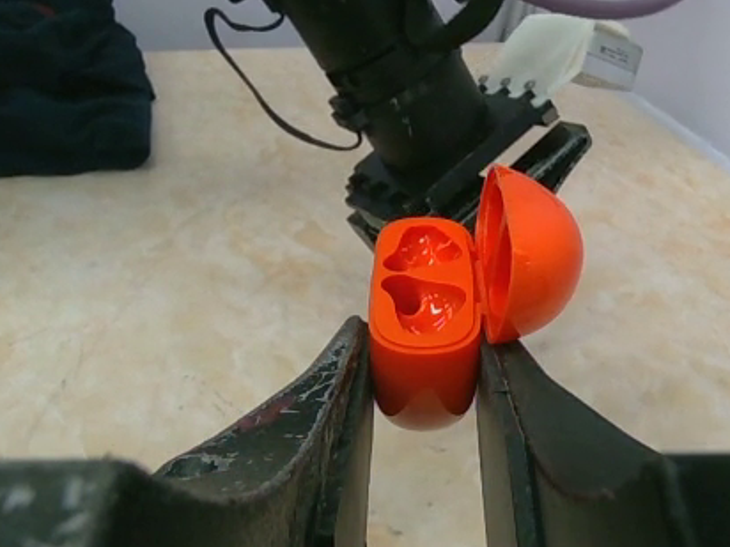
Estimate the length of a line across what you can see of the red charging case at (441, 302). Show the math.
True size ~ 4.7 cm
Edge pixels: (372, 376), (548, 192)
Apparent size = sqrt((548 - 372)**2 + (376 - 192)**2) = 255 px
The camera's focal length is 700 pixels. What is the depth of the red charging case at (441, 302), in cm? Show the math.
Depth = focal length * true size / apparent size = 700 * 4.7 / 255 = 12.9 cm
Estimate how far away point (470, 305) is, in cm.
12.7
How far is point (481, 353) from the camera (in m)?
0.124
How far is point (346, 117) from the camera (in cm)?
30.1
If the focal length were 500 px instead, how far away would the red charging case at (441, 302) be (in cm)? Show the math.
Depth = focal length * true size / apparent size = 500 * 4.7 / 255 = 9.2 cm
